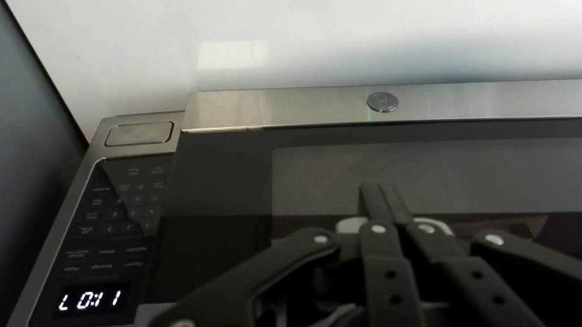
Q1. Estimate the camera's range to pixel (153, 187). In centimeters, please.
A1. 38 cm from the camera.

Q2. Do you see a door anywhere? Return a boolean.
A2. True

